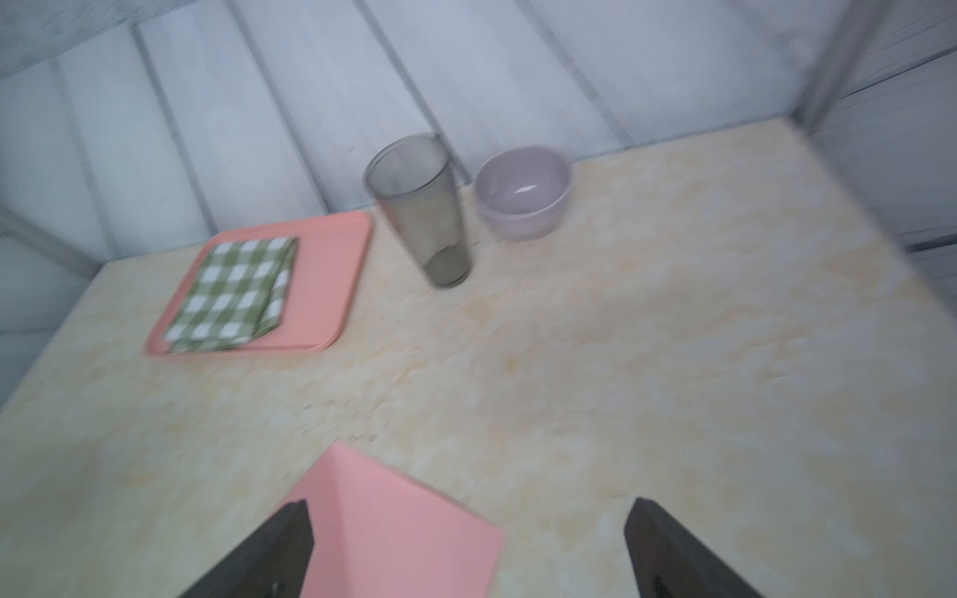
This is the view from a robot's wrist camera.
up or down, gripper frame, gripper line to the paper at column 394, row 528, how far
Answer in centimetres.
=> down by 18.7 cm
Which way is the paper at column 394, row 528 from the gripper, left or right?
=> left
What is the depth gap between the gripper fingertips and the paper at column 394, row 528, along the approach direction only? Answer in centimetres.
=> around 11.6 cm
